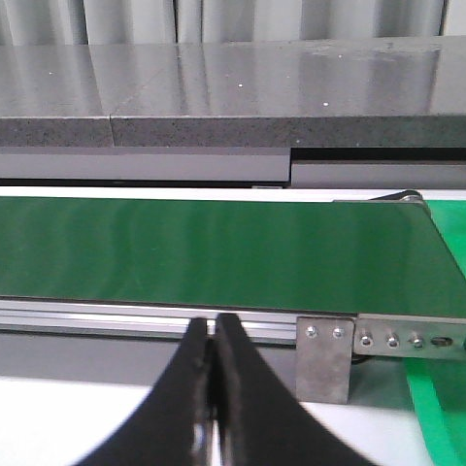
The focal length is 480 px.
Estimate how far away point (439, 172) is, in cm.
58.5
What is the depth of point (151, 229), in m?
0.390
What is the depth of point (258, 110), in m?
0.591
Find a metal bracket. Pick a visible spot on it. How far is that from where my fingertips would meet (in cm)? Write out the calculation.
Where the fingertips would meet: at (221, 353), depth ≈ 11.7 cm
Metal bracket: at (323, 337), depth ≈ 29.3 cm
Ahead = object depth - fingertip depth = 29.3 - 11.7 = 17.6 cm
Right of the fingertips ≈ 6.7 cm
Down from the fingertips ≈ 3.9 cm
Straight-line distance = √(ahead² + right² + down²) = √(17.6² + 6.7² + 3.9²) = 19.2 cm
